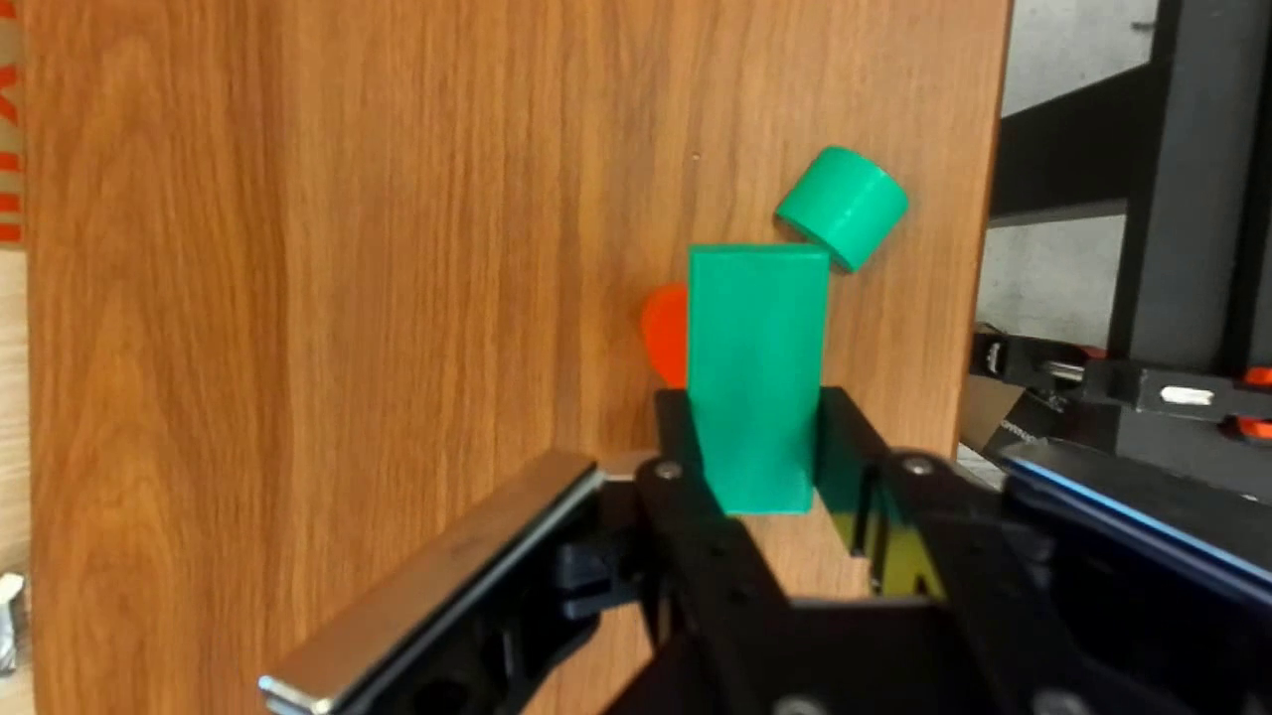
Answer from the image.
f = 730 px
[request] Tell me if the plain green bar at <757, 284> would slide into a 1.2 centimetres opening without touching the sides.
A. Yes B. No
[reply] B. No
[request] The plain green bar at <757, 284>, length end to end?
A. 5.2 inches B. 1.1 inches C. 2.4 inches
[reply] C. 2.4 inches
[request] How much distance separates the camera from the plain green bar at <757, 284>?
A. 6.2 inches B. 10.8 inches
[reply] A. 6.2 inches
